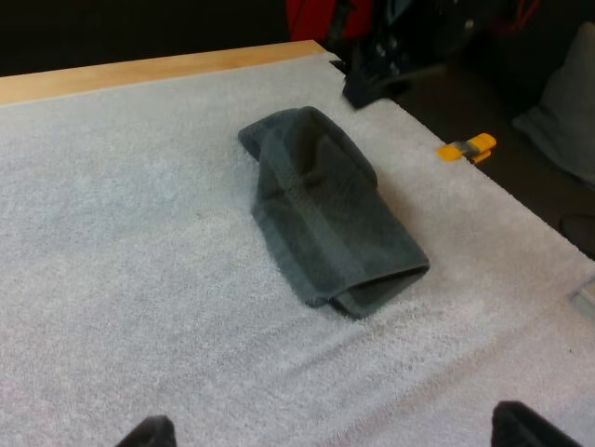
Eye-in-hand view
The orange clip located at [469, 145] is how far from the camera? Answer: Around 75.8 centimeters
Based on this photo, what's the distance between the orange clip located at [469, 145] and the spot at pixel [268, 223]? Answer: Around 33.5 centimeters
How far does the spot at pixel [266, 62] lie from the point of view of this shot? Answer: Around 87.6 centimeters
Order the spot at pixel [203, 60] and the spot at pixel [411, 264] by distance to the camera: which is closest? Answer: The spot at pixel [411, 264]
how far behind the spot at pixel [77, 426], depth-wise, is the spot at pixel [268, 223]? Answer: Around 16.4 centimeters
how far away is the spot at pixel [110, 84] from the camera in this shot Answer: Around 70.9 centimeters
distance the spot at pixel [77, 426] and the spot at pixel [411, 264] Answer: Around 29.9 centimeters
